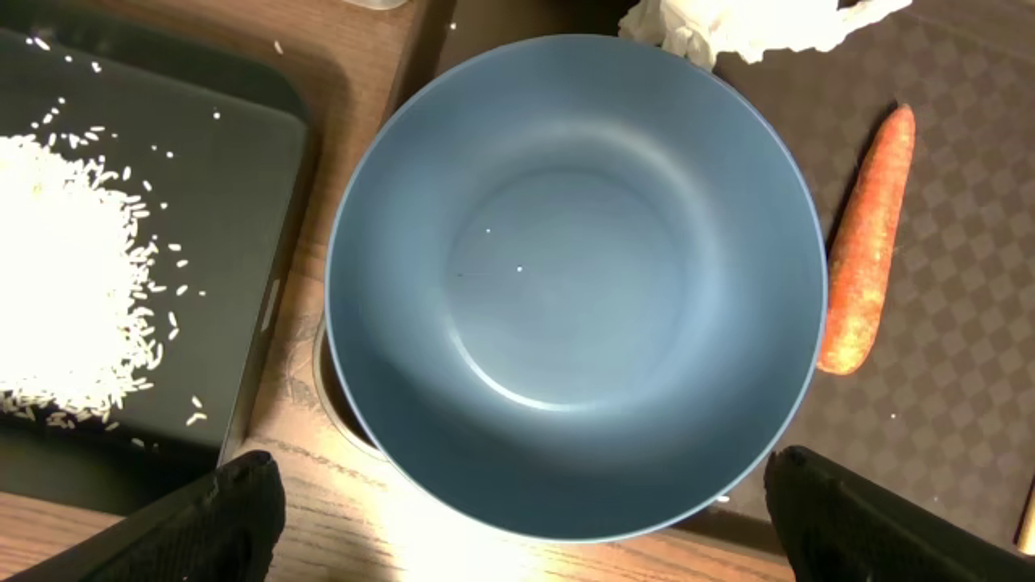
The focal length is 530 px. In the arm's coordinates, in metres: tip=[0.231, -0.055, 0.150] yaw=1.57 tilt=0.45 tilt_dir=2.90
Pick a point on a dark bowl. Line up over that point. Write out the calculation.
Dark bowl: pixel (576, 269)
Where the gripper would land: (481, 355)
Gap right in the image ≈ 0.045 m
Gap up in the image ≈ 0.042 m
Image right, in the arm's axes = (cos(yaw), sin(yaw)) = (cos(1.57), sin(1.57)) = (0.001, 1.000)
Image up, in the arm's axes = (-sin(yaw), cos(yaw)) = (-1.000, 0.001)
Move = gap right * image right + gap up * image up = 0.045 * (0.001, 1.000) + 0.042 * (-1.000, 0.001) = (-0.042, 0.045) m
Goal = tip + move = (0.231, -0.055) + (-0.042, 0.045) = (0.189, -0.010) m
Distance to move = sqrt((-0.042)^2 + 0.045^2) = 0.062 m
Lined up before moving (within 0.02 m)? 0.062 >= 0.02, so no
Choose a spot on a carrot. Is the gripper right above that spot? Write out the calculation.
Carrot: pixel (864, 244)
Where the gripper would land: (481, 355)
Gap right in the image ≈ 0.178 m
Gap up in the image ≈ 0.054 m
Image right, in the arm's axes = (cos(yaw), sin(yaw)) = (cos(1.57), sin(1.57)) = (0.001, 1.000)
Image up, in the arm's axes = (-sin(yaw), cos(yaw)) = (-1.000, 0.001)
Move = gap right * image right + gap up * image up = 0.178 * (0.001, 1.000) + 0.054 * (-1.000, 0.001) = (-0.054, 0.178) m
Goal = tip + move = (0.231, -0.055) + (-0.054, 0.178) = (0.177, 0.123) m
Distance to move = sqrt((-0.054)^2 + 0.178^2) = 0.186 m
Lined up (within 0.02 m)? 0.186 >= 0.02, so no
